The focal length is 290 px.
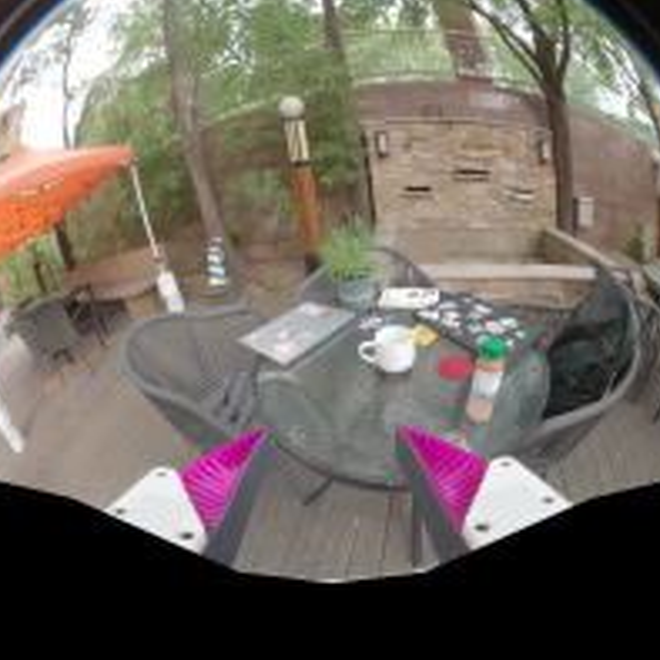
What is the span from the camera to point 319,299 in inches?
50.65

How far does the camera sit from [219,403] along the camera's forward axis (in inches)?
51.64

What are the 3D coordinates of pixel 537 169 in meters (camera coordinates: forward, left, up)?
(2.590, -2.682, 2.028)

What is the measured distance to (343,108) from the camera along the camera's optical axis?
236.7 cm

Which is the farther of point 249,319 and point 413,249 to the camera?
point 413,249

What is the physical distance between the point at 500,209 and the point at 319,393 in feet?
11.94

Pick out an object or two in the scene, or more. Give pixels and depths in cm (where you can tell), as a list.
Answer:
- round glass patio table [326, 397]
- small white cup [397, 350]: 66.5 cm
- potted plant [353, 269]: 92.5 cm
- brick wall [477, 179]: 294.6 cm
- dark bag [587, 346]
- orange umbrella [31, 199]

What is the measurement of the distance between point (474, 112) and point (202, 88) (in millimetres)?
3512

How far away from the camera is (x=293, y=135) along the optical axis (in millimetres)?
2343

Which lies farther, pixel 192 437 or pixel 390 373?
pixel 192 437

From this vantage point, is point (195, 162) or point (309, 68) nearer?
point (309, 68)

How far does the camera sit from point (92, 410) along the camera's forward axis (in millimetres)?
1751

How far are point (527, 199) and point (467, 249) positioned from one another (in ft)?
3.75

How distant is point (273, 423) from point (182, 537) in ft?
1.79

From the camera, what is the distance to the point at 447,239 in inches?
134.31

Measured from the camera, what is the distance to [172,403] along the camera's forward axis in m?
0.75

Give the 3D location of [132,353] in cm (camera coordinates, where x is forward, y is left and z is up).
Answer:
(93.1, 75.4, -9.8)

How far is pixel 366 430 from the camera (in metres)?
0.56
